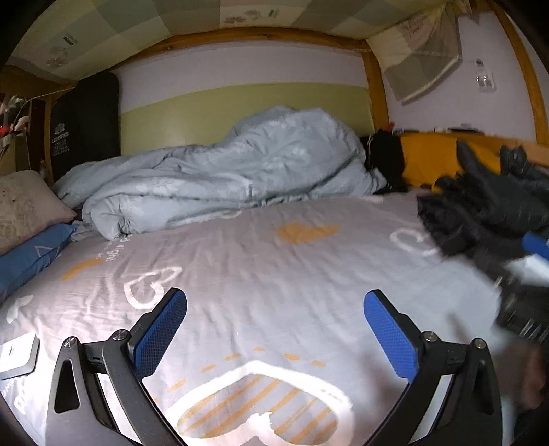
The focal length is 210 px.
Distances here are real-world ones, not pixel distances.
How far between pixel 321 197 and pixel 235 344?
0.587m

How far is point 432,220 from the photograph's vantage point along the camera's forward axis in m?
0.280

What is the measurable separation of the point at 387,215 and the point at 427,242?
167 mm

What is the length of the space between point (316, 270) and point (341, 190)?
0.445 meters

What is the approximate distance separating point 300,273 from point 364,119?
3.857ft

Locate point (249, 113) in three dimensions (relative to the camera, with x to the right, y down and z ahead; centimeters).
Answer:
(-11.4, -57.0, 92.5)

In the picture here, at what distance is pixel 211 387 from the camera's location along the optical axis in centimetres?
13.9

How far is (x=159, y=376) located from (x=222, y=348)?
7.5 centimetres

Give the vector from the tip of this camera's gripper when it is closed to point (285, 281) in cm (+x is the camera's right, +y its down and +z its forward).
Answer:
(1.8, 4.0, 16.1)

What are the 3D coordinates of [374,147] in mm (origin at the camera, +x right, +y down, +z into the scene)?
(479, -383, 857)

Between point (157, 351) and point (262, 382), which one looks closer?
point (157, 351)

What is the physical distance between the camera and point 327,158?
643 mm

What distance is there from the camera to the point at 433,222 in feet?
0.912

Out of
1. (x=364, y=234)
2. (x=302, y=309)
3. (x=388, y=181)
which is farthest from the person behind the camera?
(x=388, y=181)

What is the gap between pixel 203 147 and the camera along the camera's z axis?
0.777 meters

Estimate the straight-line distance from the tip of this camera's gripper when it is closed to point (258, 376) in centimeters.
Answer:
9.8

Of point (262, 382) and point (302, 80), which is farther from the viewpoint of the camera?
point (302, 80)

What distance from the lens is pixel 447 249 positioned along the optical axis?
0.233 m

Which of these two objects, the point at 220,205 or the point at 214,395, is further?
the point at 220,205

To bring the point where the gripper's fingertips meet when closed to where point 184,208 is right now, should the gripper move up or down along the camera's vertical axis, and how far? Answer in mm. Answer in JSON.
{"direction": "up", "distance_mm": 94}

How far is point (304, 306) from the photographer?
0.236 m

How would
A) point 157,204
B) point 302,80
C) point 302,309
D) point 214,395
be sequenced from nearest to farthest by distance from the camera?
point 214,395
point 302,309
point 157,204
point 302,80

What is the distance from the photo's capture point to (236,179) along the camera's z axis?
0.623 m

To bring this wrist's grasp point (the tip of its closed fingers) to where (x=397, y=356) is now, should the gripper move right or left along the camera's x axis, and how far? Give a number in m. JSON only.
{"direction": "right", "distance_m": 0.051}

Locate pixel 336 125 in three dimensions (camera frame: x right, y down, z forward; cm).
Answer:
(22.2, -36.0, 65.1)

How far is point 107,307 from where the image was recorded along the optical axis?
0.244 metres

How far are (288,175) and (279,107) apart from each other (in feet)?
1.538
